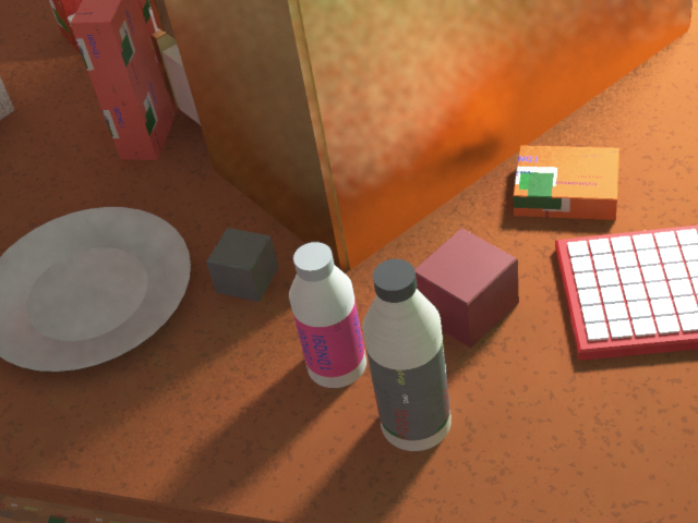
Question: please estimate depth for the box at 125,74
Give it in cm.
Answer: 109.3

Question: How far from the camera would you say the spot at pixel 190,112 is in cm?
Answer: 118.7

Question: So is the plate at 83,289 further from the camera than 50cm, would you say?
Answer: yes

